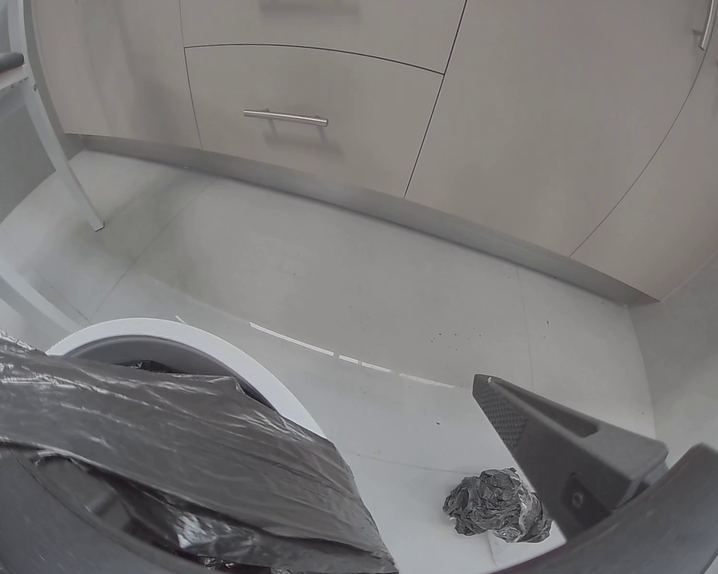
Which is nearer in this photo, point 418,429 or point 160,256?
point 418,429

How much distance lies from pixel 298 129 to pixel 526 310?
0.580 m

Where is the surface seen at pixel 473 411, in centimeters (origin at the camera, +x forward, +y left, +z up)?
(36.1, -18.0, -20.0)

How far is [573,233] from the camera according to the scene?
0.385 m

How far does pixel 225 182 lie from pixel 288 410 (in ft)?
2.068

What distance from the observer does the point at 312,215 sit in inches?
21.06

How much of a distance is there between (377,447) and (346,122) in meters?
0.483

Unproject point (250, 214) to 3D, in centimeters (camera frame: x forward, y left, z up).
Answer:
(50.9, 24.2, 15.8)

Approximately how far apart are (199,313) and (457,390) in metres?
0.439

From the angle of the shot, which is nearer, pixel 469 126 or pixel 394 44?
pixel 394 44

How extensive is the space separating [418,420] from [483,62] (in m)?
0.501

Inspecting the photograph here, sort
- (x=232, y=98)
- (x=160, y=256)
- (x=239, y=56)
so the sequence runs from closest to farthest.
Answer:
(x=239, y=56) < (x=232, y=98) < (x=160, y=256)

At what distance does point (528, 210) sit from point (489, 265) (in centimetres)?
18.1

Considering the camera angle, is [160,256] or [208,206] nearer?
[160,256]

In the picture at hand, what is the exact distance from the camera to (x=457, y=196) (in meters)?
0.402

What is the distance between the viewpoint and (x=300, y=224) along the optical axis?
1.692ft

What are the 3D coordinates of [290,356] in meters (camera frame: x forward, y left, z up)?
(0.368, 0.102, -0.106)

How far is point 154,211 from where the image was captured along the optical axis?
0.468 metres

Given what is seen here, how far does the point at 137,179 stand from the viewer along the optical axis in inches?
20.33

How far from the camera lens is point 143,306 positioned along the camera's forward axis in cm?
35.4

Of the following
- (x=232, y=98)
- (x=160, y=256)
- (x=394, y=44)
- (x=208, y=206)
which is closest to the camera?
(x=394, y=44)

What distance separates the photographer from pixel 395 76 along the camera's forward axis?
27.0cm

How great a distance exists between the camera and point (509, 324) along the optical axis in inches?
18.14
